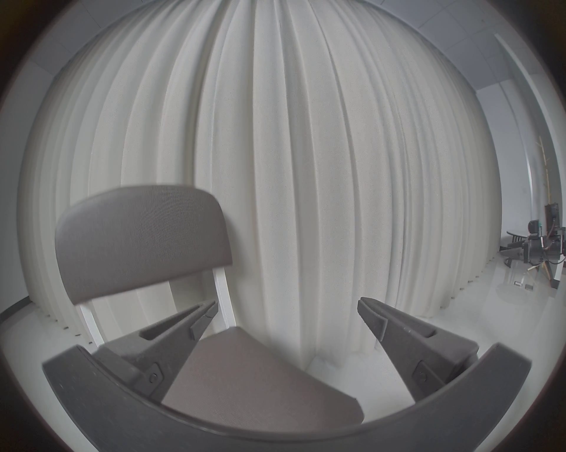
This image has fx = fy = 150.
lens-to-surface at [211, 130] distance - 40 centimetres
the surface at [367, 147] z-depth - 50 centimetres
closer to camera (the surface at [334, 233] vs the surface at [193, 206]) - the surface at [193, 206]
